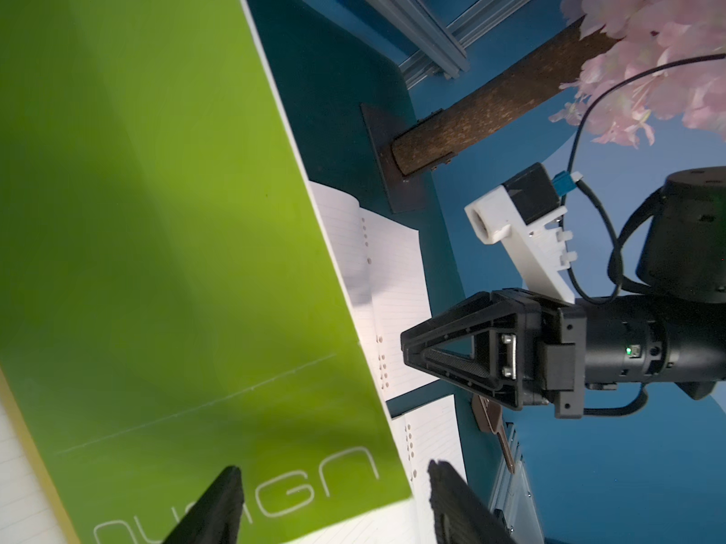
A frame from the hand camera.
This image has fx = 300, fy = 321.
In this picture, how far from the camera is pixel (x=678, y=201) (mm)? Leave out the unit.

192

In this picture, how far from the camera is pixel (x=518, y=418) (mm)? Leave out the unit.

634

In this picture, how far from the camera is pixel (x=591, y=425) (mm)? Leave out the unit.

579

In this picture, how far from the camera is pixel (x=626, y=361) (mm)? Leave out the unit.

189

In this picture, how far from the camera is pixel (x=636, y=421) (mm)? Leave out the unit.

549

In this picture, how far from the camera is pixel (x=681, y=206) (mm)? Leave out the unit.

190

